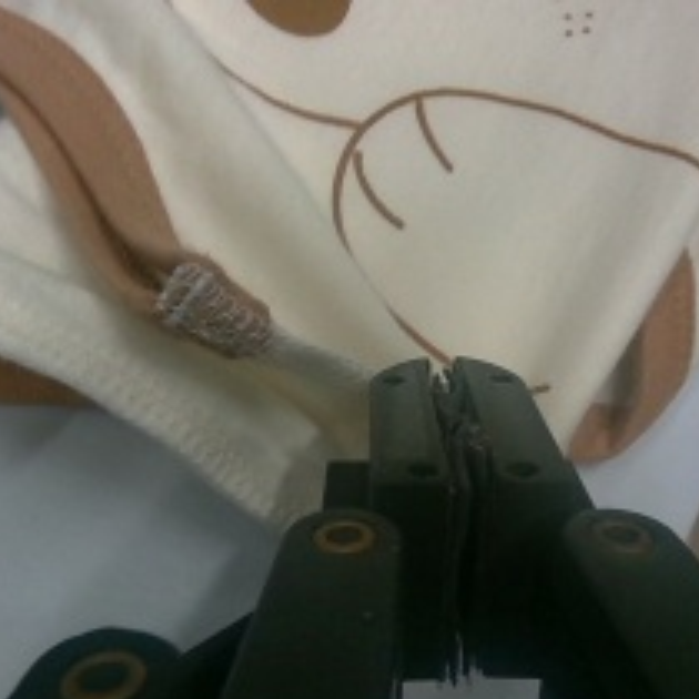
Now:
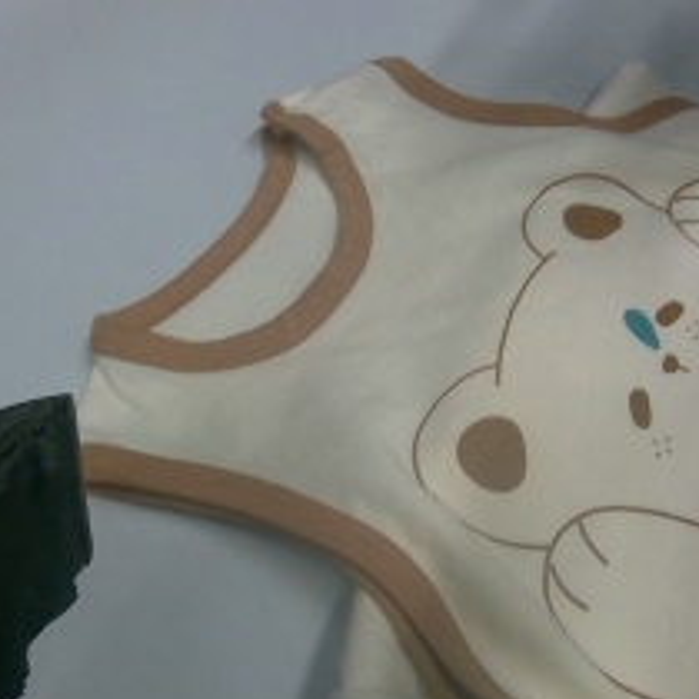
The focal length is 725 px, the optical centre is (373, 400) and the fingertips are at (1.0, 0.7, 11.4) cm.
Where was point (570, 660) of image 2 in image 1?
[347, 287]
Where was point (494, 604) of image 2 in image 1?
[232, 174]
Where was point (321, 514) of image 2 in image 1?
out of view
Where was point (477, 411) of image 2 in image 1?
out of view
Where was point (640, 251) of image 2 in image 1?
out of view
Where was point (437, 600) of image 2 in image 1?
[128, 144]
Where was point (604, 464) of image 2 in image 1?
[478, 31]
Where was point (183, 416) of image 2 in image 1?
out of view
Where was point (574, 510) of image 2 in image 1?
[414, 85]
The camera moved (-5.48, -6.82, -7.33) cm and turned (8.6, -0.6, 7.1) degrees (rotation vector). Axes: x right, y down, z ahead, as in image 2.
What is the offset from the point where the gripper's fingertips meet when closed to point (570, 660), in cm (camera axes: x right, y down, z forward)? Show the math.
Same point in image 1: (347, 287)
Lens distortion: small
With the camera's turn undone = (347, 287) rotated by (-8.6, 0.6, -7.1) degrees = (348, 400)
Shift in y = 400 - 660 = -260 px
Pixels from centre = 400 - 400 = 0 px
Depth = (focal length × move down - pixels from centre × move ahead) / shift = (725 × (-6.82) - 0 × (-7.33)) / (-260) = (-4944.5 - 0) / (-260) = -4944.5 / (-260) = 19.0 cm
Right of the camera = (x - centre x) × depth / focal length = (570 - 373) × 19.0 / 725 = 5.2 cm
Down from the camera = (y - centre y) × depth / focal length = (660 - 400) × 19.0 / 725 = 6.8 cm
Offset = (right, down, depth) - fingertips = (5.2, 6.8, 19.0) - (1.0, 0.7, 11.4) = (4.2, 6.1, 7.6) cm
Would the fingertips close on that exact spot? no
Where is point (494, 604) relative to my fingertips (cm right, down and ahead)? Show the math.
Same point in image 1: (232, 174)
Lens distortion: small
With the camera's turn undone = (232, 174) rotated by (-8.6, 0.6, -7.1) degrees = (225, 307)
Shift in y = 307 - 604 = -297 px
Pixels from centre = 307 - 400 = -93 px
Depth = (focal length × move down - pixels from centre × move ahead) / shift = (725 × (-6.82) - (-93) × (-7.33)) / (-297) = (-4944.5 - 681.69) / (-297) = -5626.19 / (-297) = 18.9 cm
Right of the camera = (x - centre x) × depth / focal length = (494 - 373) × 18.9 / 725 = 3.2 cm
Down from the camera = (y - centre y) × depth / focal length = (604 - 400) × 18.9 / 725 = 5.3 cm
Offset = (right, down, depth) - fingertips = (3.2, 5.3, 18.9) - (1.0, 0.7, 11.4) = (2.2, 4.6, 7.5) cm
Would the fingertips close on that exact spot? no
